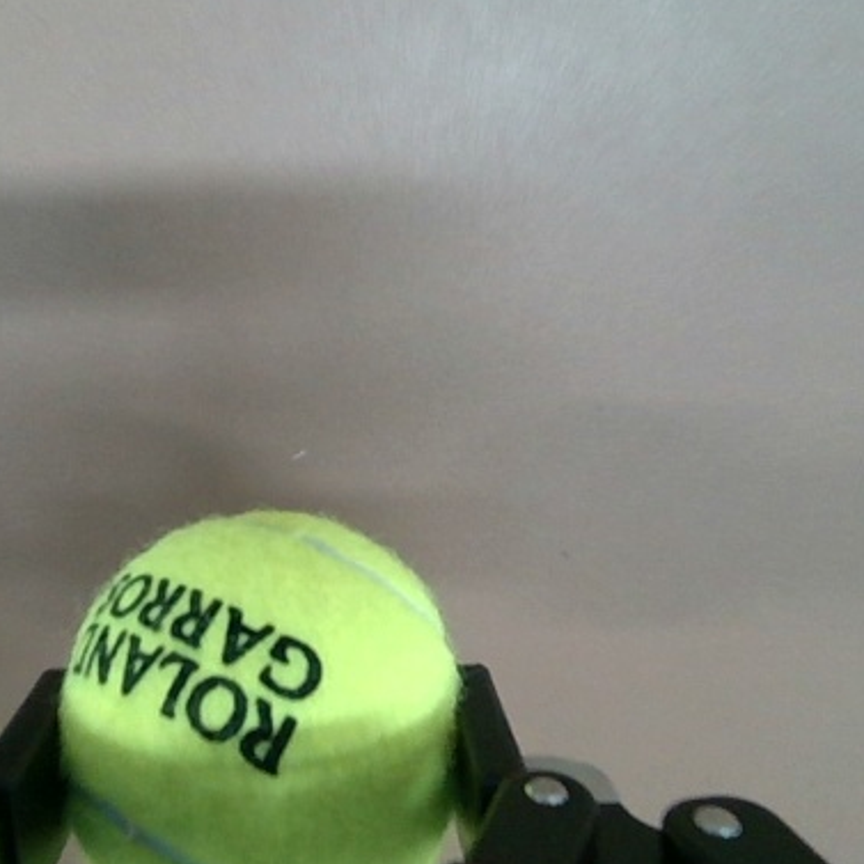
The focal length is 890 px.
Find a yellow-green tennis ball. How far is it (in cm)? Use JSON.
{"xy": [260, 700], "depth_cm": 12.0}
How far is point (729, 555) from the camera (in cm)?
25.5
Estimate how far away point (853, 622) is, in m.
0.260
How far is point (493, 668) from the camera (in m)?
0.268
